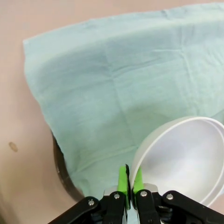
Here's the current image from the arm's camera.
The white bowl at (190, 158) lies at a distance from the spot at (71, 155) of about 14.5 centimetres.
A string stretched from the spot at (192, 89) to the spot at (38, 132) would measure 22.7 centimetres.
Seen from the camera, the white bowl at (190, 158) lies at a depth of 16.5 centimetres.
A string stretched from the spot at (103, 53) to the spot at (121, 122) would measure 9.0 centimetres.
